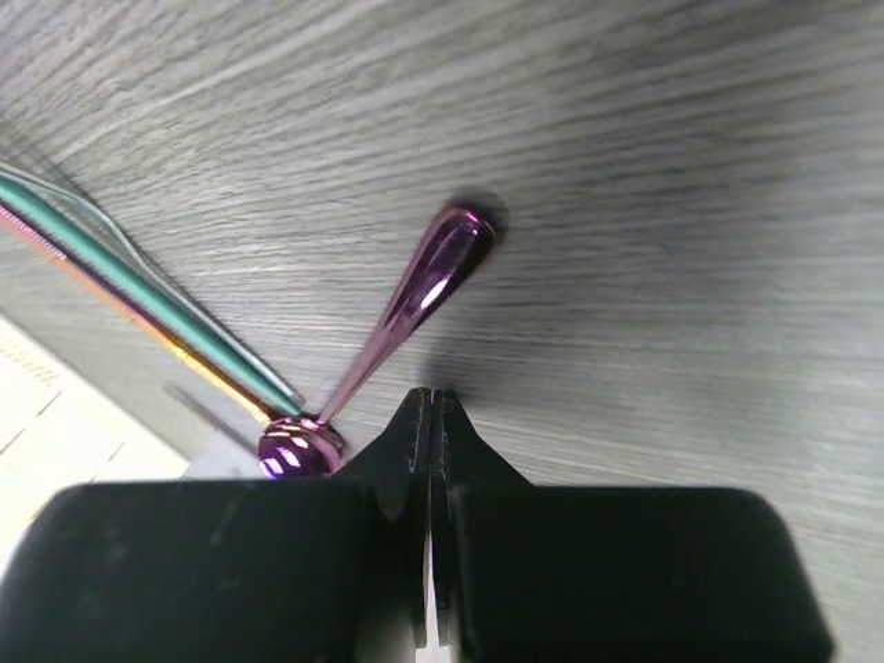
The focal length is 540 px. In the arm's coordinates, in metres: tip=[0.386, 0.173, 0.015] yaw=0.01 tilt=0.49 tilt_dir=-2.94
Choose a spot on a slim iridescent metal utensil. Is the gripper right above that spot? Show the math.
Slim iridescent metal utensil: at (299, 445)
Spot straight below the gripper: (434, 395)
Offset right in the picture: about -0.058 m
Offset up in the picture: about -0.074 m
Picture right, in the arm's axes = (cos(yaw), sin(yaw)) = (cos(0.01), sin(0.01)) = (1.000, 0.010)
Picture up, in the arm's axes = (-sin(yaw), cos(yaw)) = (-0.010, 1.000)
Move = offset right * picture right + offset up * picture up = -0.058 * (1.000, 0.010) + (-0.074) * (-0.010, 1.000) = (-0.057, -0.075) m
Target = tip + move = (0.386, 0.173) + (-0.057, -0.075) = (0.329, 0.098) m
Length of the move = sqrt((-0.057)^2 + (-0.075)^2) = 0.094 m
Lined up (within 0.02 m)? 0.094 >= 0.02, so no
